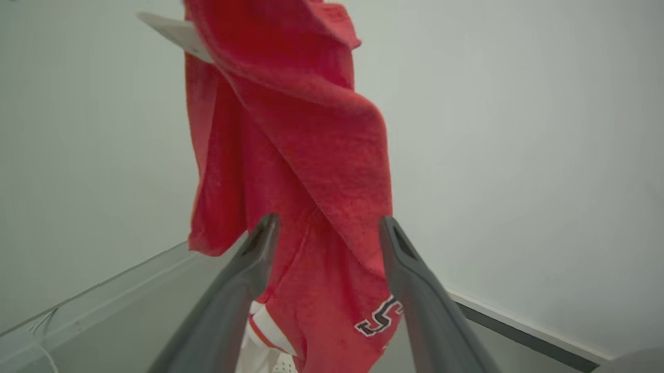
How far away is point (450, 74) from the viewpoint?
0.51m

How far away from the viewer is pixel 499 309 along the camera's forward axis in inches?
24.56

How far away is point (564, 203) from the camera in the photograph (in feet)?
1.53

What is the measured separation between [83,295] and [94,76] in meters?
0.52

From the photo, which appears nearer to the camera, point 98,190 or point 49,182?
point 49,182

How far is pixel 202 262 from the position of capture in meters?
0.85

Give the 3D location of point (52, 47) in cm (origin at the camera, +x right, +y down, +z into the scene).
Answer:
(-51.7, -29.6, 43.8)

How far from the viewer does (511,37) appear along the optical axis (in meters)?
0.42

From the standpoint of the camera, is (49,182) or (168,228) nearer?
(49,182)

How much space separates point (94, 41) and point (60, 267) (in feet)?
1.63

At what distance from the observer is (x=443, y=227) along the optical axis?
0.64 meters

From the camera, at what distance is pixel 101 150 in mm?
563

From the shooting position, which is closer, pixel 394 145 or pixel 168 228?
pixel 394 145

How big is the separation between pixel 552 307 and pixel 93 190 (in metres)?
1.08

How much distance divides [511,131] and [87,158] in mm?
891

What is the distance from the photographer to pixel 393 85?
1.923ft

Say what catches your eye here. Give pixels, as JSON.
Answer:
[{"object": "hanging cloth", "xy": [321, 182]}]

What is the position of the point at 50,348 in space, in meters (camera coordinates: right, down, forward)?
(-0.620, 0.321, 0.523)
